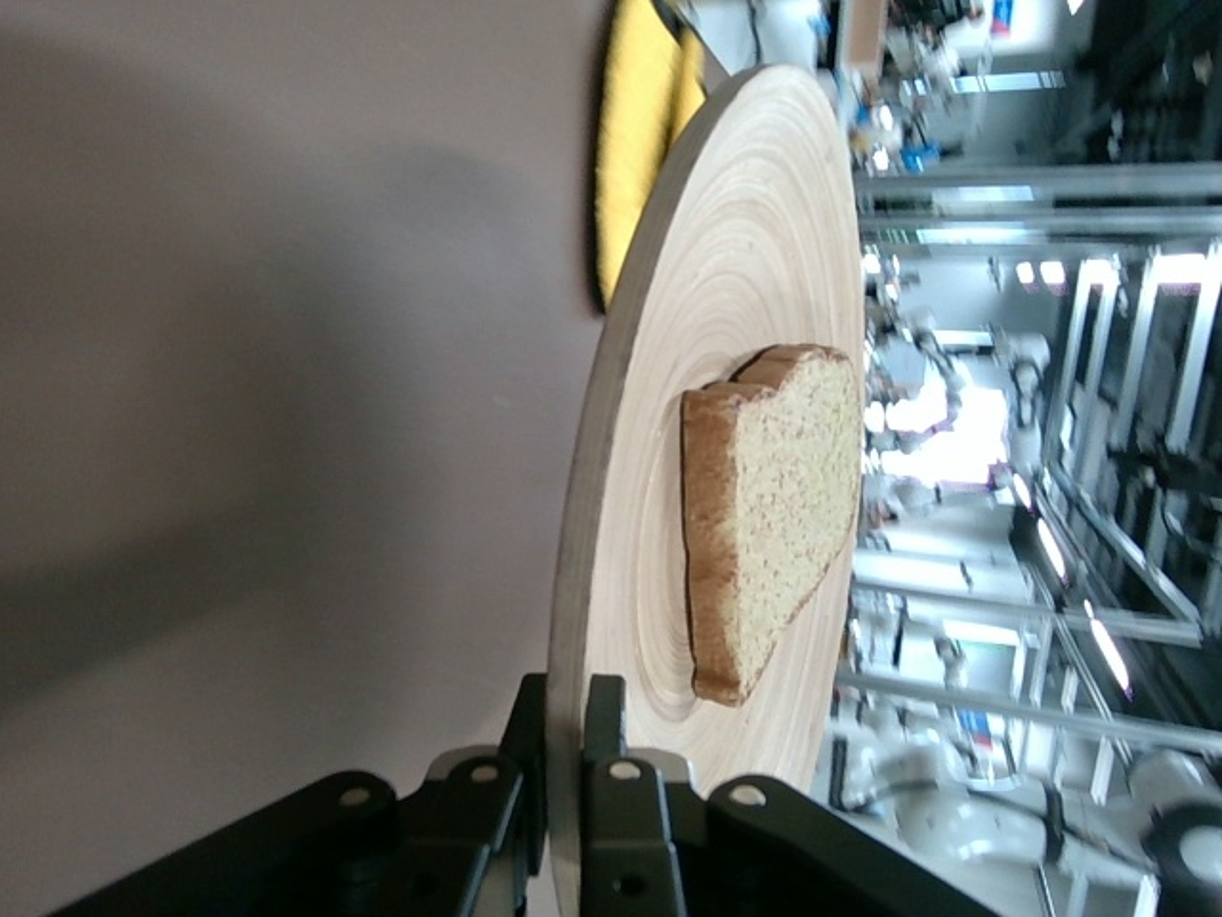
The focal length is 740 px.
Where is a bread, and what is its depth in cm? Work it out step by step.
Location: (774, 434)
Edge pixels: (771, 348), (771, 652)
Apparent size = 652 - 348 = 304 px
Actual size ≈ 9.7 cm
Distance from the camera = focal length · actual size / apparent size = 740 · 9.7 / 304 = 23.6 cm
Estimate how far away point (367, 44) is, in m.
0.298
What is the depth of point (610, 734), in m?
0.134
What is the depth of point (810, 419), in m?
0.247
